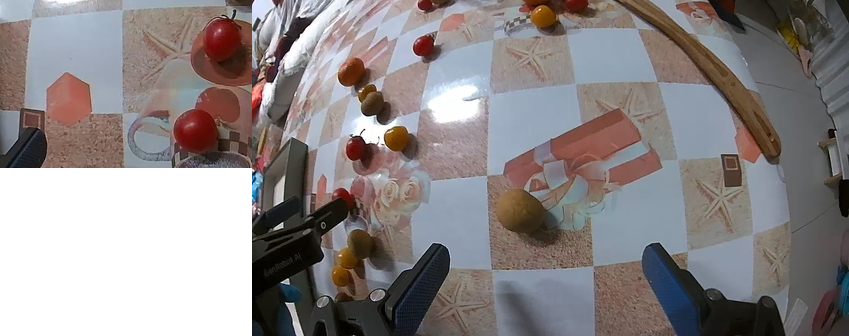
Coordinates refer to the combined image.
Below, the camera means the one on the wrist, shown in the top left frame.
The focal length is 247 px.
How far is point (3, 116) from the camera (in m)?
0.144
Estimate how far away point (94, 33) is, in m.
0.151
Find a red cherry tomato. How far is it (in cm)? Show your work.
Position in the image: (195, 130)
Edge pixels: (174, 137), (216, 126)
Apparent span = sqrt((216 - 174)**2 + (137 - 126)**2) = 43 px
Physical span ~ 2.2 cm
Depth = focal length * physical span / apparent span = 247 * 2.2 / 43 = 12.6 cm
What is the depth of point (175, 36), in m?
0.147
